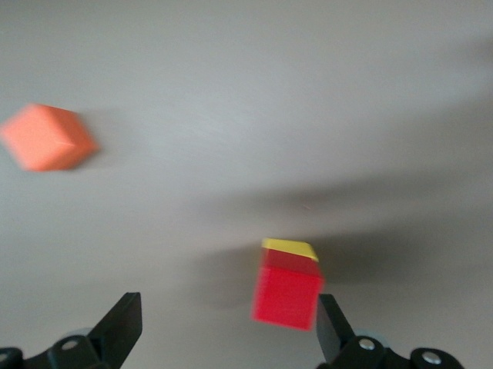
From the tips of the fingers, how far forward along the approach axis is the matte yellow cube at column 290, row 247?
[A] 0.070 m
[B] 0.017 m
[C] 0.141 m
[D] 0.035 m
[C] 0.141 m
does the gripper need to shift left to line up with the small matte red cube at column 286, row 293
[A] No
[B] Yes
[A] No
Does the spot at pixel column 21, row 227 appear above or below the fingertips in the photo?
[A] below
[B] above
[B] above
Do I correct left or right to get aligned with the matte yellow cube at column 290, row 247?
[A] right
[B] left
[A] right
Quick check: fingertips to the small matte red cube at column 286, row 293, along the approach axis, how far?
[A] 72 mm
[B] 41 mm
[A] 72 mm
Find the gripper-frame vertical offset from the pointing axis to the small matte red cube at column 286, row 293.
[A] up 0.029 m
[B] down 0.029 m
[B] down 0.029 m
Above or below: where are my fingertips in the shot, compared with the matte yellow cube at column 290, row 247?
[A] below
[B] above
[A] below
